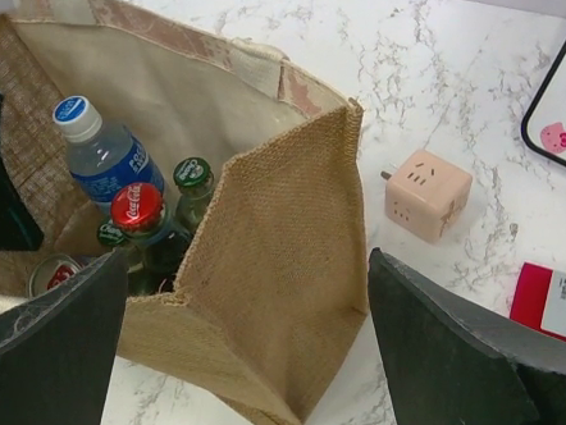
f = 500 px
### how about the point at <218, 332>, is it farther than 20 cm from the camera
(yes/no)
yes

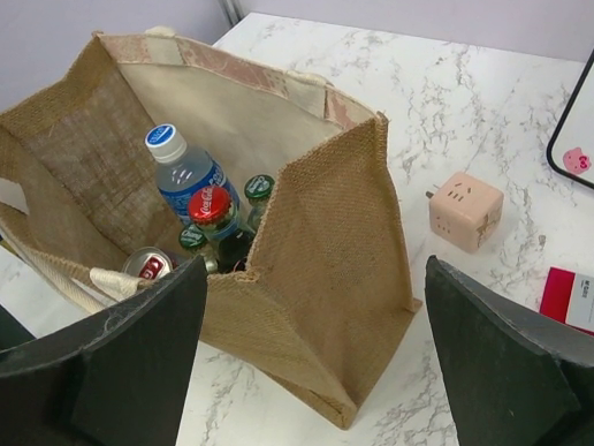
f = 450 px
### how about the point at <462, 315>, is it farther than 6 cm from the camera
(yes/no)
yes

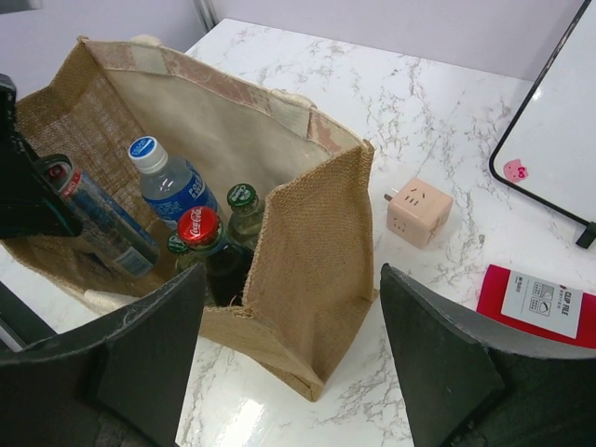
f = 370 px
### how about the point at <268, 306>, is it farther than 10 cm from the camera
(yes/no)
yes

